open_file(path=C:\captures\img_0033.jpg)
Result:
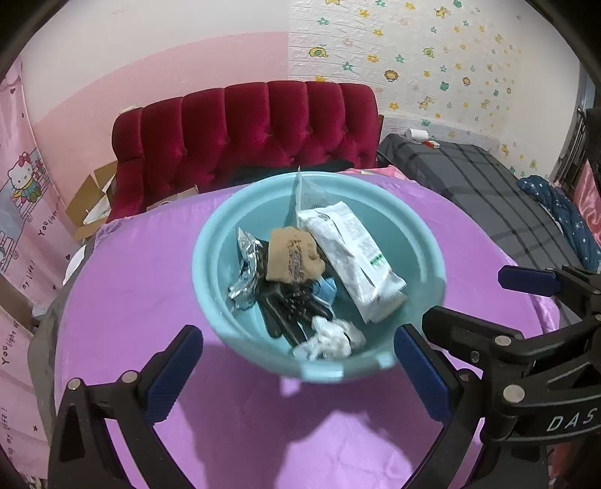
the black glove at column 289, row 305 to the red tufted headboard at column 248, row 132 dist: 846mm
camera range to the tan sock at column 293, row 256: 245mm
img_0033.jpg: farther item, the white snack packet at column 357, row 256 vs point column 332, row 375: the white snack packet at column 357, row 256
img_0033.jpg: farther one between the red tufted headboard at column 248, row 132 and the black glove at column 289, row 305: the red tufted headboard
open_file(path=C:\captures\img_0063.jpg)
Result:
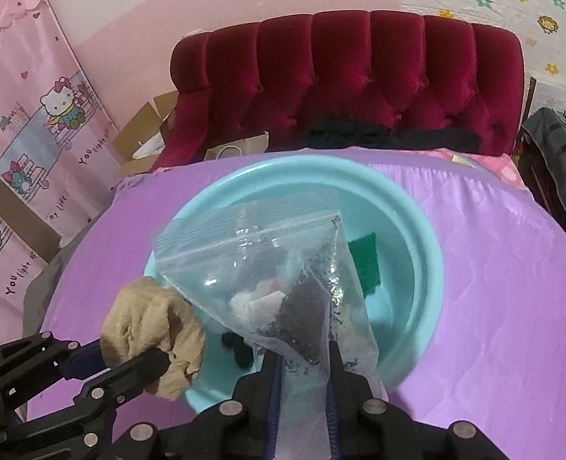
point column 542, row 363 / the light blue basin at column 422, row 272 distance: 183mm
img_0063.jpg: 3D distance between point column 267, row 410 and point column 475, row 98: 1049mm
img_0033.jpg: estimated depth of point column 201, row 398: 210mm
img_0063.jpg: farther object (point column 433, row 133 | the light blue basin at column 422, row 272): point column 433, row 133
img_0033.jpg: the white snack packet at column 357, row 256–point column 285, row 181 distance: 147mm
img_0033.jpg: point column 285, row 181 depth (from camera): 306mm
